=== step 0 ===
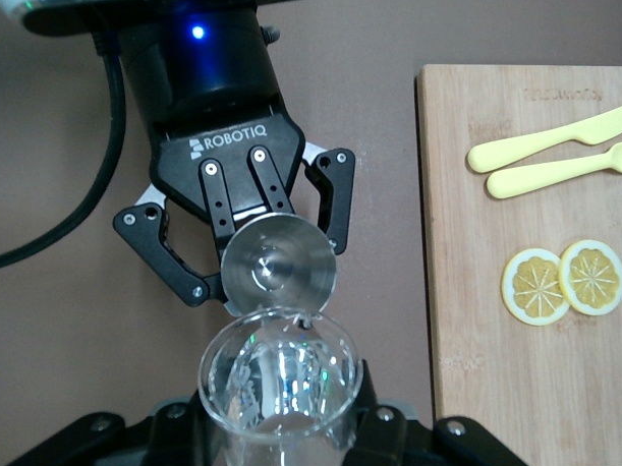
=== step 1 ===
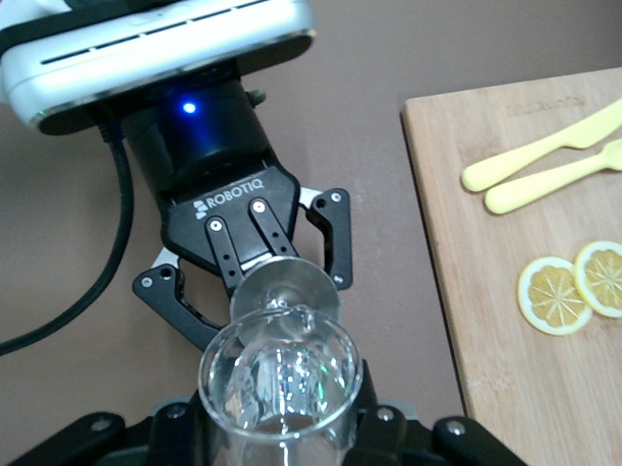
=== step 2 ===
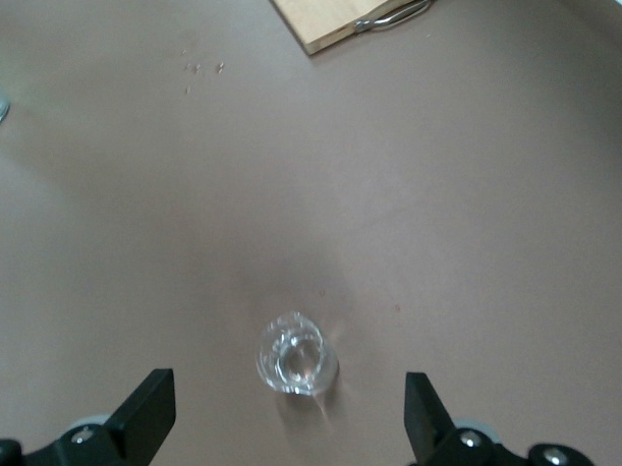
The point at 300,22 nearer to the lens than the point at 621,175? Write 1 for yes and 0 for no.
0
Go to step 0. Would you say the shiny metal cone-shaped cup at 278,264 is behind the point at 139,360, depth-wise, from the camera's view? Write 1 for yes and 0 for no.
0
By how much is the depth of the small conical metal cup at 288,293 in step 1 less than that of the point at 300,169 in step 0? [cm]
14.0 centimetres
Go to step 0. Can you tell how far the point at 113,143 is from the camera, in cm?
roughly 17.8 centimetres
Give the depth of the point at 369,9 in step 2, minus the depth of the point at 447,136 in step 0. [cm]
14.8 centimetres
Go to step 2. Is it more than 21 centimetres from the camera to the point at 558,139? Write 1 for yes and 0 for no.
1
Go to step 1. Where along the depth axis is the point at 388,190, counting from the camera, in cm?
roughly 33.5 centimetres
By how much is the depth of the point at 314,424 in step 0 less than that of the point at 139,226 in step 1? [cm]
21.3 centimetres
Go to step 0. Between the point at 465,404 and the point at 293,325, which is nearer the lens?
the point at 293,325
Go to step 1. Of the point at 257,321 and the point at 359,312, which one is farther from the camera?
the point at 359,312
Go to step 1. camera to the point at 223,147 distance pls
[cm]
roughly 18.1 centimetres
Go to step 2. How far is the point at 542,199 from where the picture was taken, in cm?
roughly 31.9 centimetres
